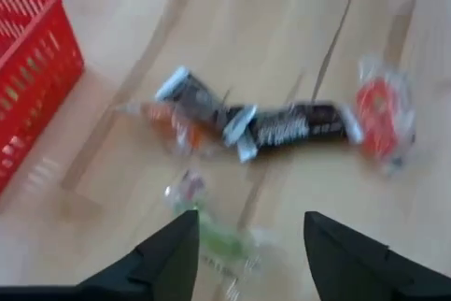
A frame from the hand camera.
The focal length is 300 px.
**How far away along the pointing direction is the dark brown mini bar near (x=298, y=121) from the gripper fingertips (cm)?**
7.6 centimetres.

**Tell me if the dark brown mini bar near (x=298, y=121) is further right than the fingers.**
Yes.

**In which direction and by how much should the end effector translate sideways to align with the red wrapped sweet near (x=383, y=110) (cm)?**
Right: 8.1 centimetres.

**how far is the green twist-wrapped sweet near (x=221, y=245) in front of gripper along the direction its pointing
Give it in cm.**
4.5 centimetres.

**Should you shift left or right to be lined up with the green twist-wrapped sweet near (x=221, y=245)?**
Left.

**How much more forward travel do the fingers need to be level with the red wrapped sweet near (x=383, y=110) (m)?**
0.079 metres.

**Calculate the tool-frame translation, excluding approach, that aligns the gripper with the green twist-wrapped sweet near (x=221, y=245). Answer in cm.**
Left: 1.2 centimetres and down: 3.9 centimetres.

